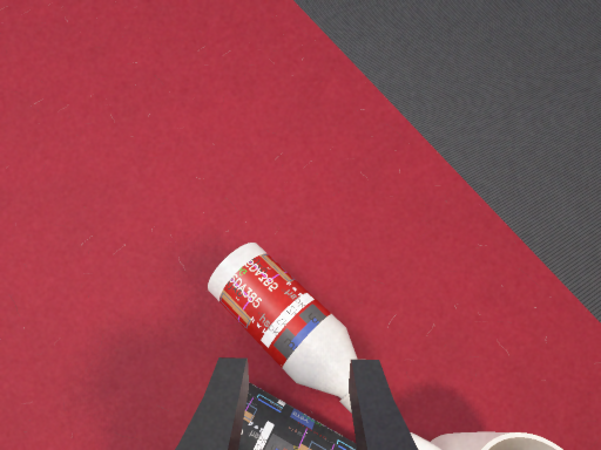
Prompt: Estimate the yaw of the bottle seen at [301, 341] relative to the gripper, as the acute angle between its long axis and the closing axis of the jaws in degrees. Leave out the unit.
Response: 43

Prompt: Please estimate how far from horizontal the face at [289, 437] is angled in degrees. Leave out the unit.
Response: 19

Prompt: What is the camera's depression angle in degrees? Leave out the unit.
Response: 61

